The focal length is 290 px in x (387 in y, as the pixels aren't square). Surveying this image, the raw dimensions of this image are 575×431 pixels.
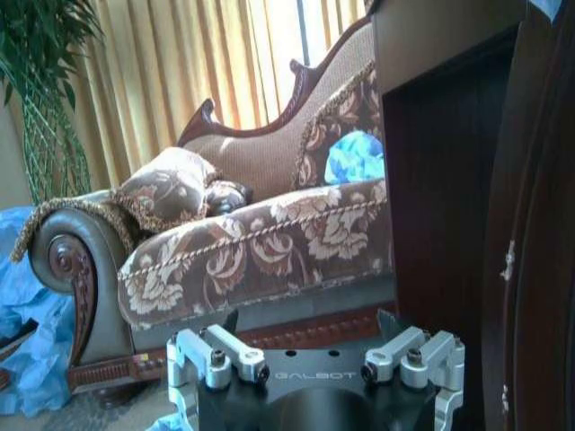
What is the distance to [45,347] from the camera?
1207 mm

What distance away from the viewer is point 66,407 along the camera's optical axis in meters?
1.189

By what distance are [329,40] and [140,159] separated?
187.6 centimetres

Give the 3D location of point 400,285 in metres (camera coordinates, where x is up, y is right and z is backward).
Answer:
(-0.103, 0.231, -0.611)

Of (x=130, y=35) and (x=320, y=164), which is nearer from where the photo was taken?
(x=320, y=164)

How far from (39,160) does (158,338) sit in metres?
1.700

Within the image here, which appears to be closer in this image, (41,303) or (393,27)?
(393,27)

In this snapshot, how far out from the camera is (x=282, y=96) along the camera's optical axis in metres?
2.523

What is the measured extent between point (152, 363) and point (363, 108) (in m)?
1.312

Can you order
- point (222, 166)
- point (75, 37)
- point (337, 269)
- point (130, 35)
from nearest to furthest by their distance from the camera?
point (337, 269), point (222, 166), point (75, 37), point (130, 35)

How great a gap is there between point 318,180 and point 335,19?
1.462m

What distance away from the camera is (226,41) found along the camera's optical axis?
254.1cm

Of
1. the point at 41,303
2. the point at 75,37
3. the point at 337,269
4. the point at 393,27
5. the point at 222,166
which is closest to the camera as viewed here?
the point at 393,27

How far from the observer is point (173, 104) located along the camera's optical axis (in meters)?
2.636

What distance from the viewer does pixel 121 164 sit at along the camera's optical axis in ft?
8.989

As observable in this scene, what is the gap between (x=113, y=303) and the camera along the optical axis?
1.036 meters

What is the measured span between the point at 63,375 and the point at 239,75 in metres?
2.048

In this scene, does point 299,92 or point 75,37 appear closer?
point 299,92

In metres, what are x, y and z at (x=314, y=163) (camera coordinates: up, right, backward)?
(0.218, 0.123, -1.500)

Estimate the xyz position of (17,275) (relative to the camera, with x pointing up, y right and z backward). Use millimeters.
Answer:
(-195, -1295, -1382)

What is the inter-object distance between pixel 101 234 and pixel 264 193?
0.921 meters

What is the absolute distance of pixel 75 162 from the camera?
2095 mm

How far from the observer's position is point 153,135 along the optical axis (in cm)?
268.1
